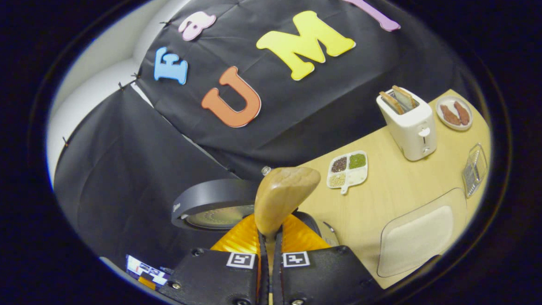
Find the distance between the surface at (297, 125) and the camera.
Around 27.1 inches
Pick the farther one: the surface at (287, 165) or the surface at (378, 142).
The surface at (287, 165)
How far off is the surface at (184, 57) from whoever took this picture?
Around 21.3 inches
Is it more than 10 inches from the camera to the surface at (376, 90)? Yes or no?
Yes
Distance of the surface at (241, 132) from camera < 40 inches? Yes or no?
Yes
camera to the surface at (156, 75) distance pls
Around 23.1 inches
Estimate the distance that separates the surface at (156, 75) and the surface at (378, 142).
Around 48.5 inches
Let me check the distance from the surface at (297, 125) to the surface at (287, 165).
Around 11.2 inches
